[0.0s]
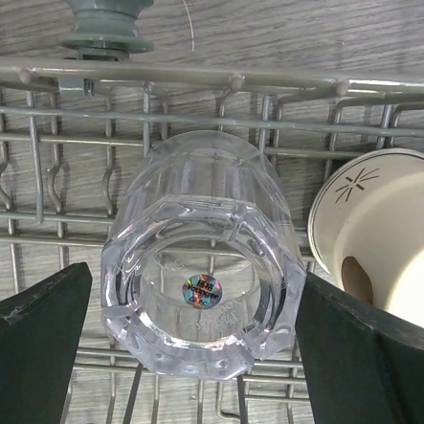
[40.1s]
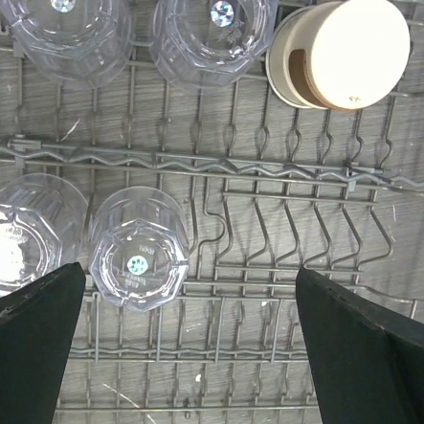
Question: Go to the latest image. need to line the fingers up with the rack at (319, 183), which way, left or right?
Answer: The answer is right.

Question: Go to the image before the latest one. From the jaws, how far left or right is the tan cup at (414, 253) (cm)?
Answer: 7.0 cm to the right to line up with the tan cup at (414, 253).

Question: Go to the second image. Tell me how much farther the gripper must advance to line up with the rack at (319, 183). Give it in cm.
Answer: That'd be 16.8 cm.

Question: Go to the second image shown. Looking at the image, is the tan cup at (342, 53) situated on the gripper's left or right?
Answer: Right, I think.

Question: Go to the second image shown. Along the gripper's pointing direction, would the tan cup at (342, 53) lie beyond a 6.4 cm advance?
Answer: yes

